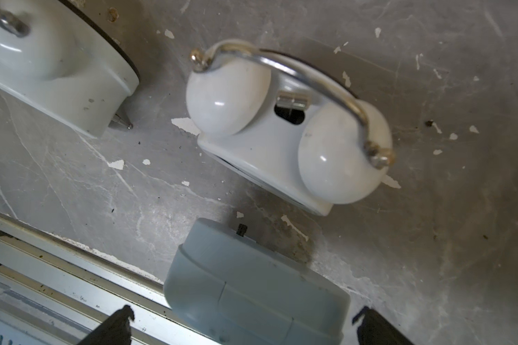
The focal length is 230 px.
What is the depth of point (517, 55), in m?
0.153
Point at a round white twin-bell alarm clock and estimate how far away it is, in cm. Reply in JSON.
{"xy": [285, 128], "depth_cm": 9.2}
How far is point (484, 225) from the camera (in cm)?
16.3
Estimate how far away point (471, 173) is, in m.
0.162
